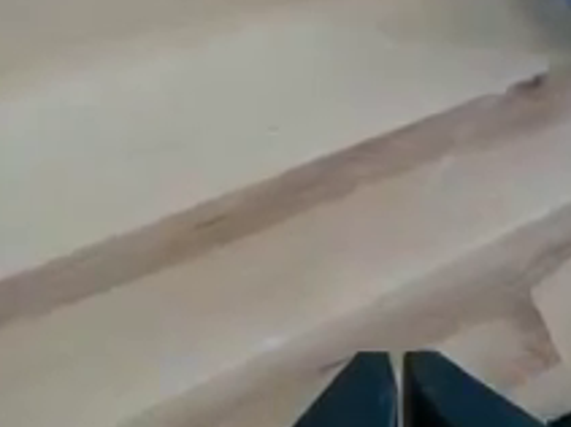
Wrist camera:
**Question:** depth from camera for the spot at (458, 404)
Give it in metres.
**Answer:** The distance from the camera to the spot at (458, 404) is 0.086m.

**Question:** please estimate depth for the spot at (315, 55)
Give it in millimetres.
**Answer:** The spot at (315, 55) sits 257mm from the camera.

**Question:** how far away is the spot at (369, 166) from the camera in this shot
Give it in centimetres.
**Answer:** Along the camera's viewing axis, the spot at (369, 166) is 25.4cm out.

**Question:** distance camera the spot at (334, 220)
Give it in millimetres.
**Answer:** The distance from the camera to the spot at (334, 220) is 245mm.

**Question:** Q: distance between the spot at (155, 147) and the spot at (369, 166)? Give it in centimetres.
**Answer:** The spot at (155, 147) and the spot at (369, 166) sit about 6.3cm from each other.

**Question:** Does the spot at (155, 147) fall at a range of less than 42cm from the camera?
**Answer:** yes

